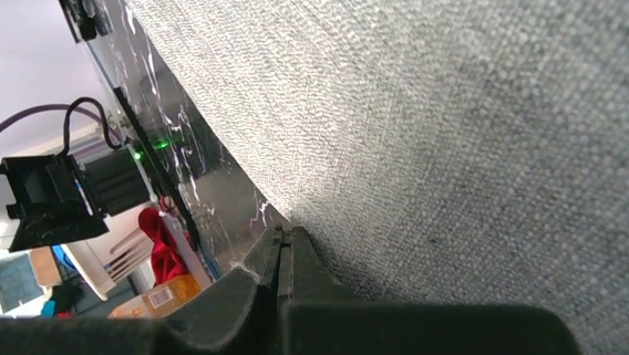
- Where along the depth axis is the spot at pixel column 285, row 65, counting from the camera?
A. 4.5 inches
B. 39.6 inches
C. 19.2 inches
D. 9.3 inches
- A. 4.5 inches
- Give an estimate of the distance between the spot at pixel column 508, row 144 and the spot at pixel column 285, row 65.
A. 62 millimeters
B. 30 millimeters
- A. 62 millimeters
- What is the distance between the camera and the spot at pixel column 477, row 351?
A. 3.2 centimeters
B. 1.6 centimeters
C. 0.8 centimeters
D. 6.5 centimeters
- A. 3.2 centimeters
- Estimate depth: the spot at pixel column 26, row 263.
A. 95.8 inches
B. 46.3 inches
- A. 95.8 inches
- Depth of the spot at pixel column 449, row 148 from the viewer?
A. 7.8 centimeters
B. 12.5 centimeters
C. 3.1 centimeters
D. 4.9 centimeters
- A. 7.8 centimeters
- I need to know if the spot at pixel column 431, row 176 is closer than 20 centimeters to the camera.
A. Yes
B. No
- A. Yes
